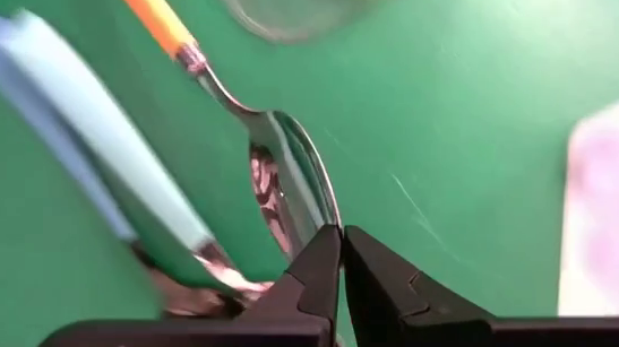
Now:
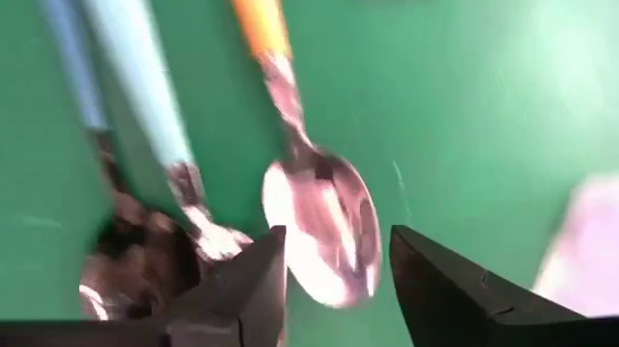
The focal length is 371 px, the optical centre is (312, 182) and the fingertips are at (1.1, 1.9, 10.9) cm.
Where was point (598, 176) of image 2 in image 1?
[590, 113]
